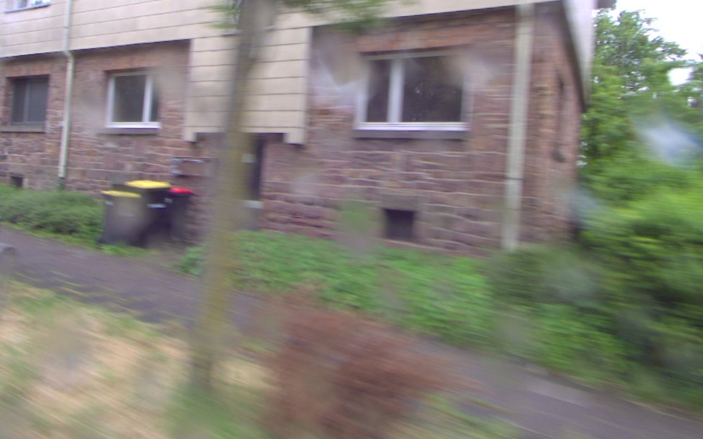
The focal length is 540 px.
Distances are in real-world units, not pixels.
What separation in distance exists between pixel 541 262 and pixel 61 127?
10.2 meters

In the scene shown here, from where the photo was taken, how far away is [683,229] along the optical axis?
495 centimetres

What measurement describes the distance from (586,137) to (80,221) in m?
13.4

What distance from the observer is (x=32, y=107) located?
12357mm

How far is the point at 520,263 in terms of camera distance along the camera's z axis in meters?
6.63

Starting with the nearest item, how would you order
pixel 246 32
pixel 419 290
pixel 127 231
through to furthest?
pixel 246 32
pixel 419 290
pixel 127 231

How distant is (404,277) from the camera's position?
636 centimetres

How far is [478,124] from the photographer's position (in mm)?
7728

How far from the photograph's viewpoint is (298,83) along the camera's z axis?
8.73 m

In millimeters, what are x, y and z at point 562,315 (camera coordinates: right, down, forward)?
(2116, 927, 5768)

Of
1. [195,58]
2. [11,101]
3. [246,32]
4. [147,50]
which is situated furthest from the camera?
[11,101]

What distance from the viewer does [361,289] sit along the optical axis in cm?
625

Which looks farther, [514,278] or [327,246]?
[327,246]

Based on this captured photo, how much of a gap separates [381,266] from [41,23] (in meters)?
10.3

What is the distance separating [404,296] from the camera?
6050 millimetres

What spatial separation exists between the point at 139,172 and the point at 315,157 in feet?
13.3

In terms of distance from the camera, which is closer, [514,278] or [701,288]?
[701,288]

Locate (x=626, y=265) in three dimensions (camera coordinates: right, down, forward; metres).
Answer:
(2.53, 0.40, 5.32)

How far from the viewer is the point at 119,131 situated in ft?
35.1

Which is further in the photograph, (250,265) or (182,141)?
(182,141)

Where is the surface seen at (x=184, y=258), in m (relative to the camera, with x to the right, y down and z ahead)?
(-2.40, 0.54, 7.56)

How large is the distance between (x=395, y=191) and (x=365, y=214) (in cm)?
59

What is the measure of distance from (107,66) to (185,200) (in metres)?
3.86
